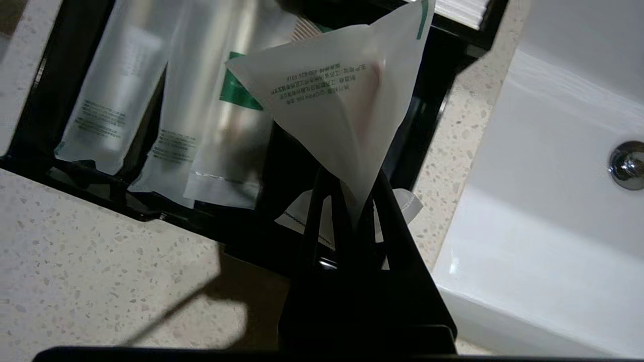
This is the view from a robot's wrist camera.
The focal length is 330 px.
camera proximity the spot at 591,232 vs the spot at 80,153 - the spot at 80,153
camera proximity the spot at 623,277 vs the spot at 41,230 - the spot at 41,230
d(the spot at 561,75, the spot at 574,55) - 2.0 centimeters
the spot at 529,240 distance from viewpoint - 32.8 centimeters
